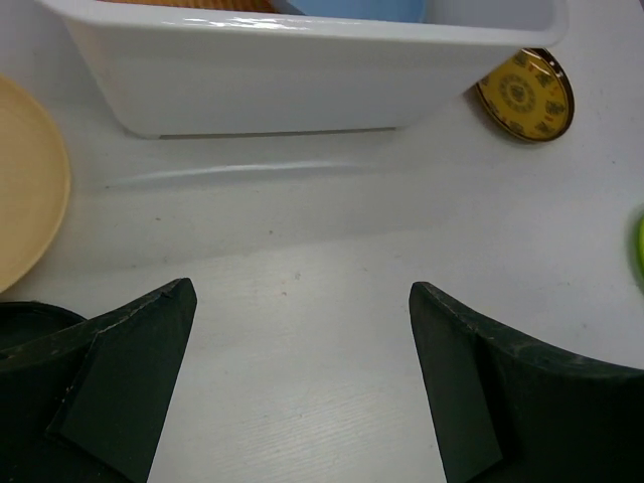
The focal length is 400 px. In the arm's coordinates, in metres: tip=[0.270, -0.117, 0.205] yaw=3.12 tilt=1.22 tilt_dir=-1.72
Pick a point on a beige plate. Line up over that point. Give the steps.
Beige plate: pixel (34, 165)
Going straight down, the gripper lands at: (234, 333)
Error right in the picture ≈ -0.160 m
Error up in the picture ≈ 0.119 m
Picture right, in the arm's axes = (cos(yaw), sin(yaw)) = (cos(3.12), sin(3.12)) = (-1.000, 0.022)
Picture up, in the arm's axes = (-sin(yaw), cos(yaw)) = (-0.022, -1.000)
Move = error right * picture right + error up * picture up = -0.160 * (-1.000, 0.022) + 0.119 * (-0.022, -1.000) = (0.157, -0.123) m
New position = tip + move = (0.270, -0.117) + (0.157, -0.123) = (0.427, -0.240) m
Distance to move = sqrt(0.157^2 + (-0.123)^2) = 0.199 m
Lined up already (within 0.02 m)? 0.199 >= 0.02, so no
